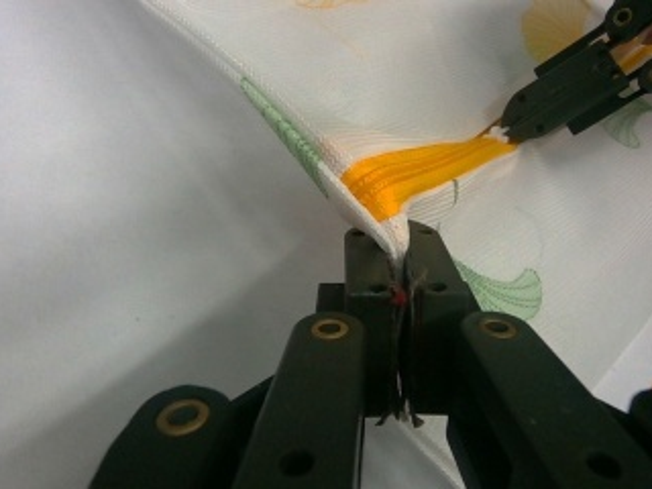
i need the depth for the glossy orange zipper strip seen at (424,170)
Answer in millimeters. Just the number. 149
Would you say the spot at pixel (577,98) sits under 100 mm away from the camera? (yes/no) no
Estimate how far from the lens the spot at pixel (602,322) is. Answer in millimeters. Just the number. 159
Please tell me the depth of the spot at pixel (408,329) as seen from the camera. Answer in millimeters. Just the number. 82
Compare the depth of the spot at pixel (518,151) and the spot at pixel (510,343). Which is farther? spot at pixel (518,151)
